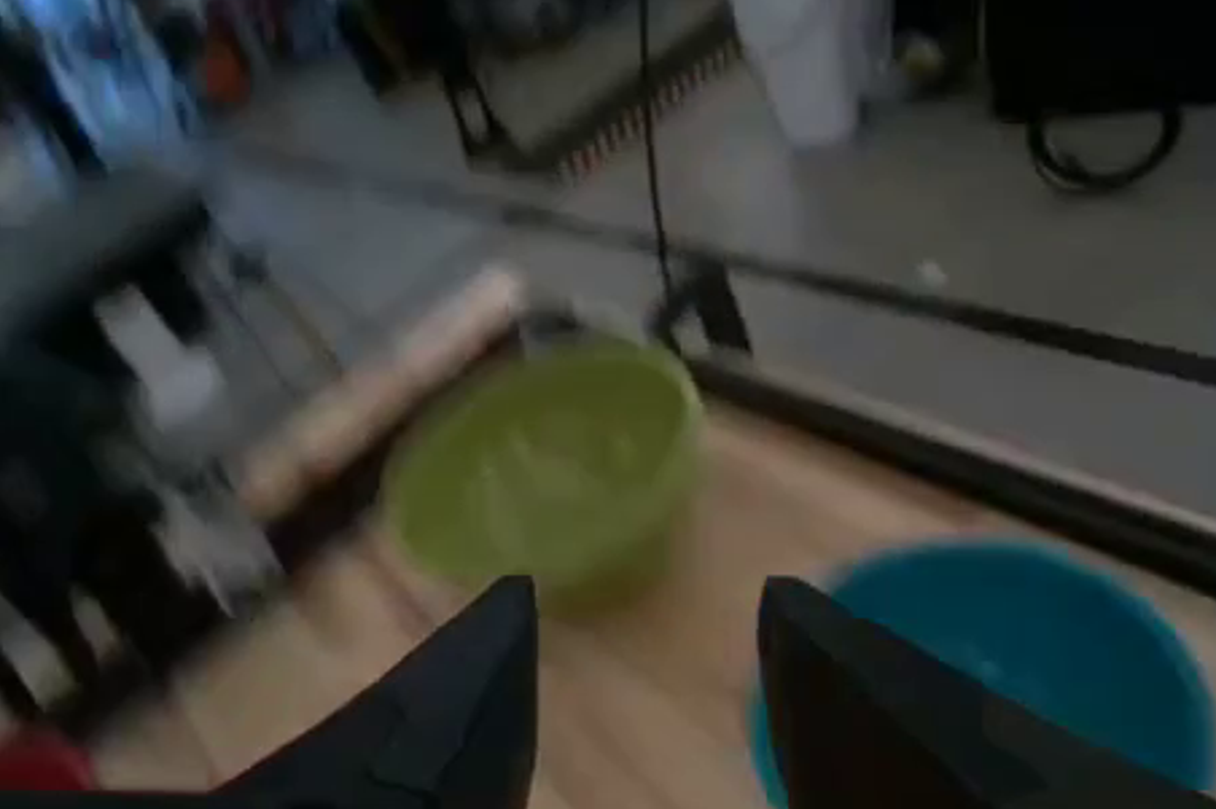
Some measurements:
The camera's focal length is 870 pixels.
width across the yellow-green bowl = 7.1 inches
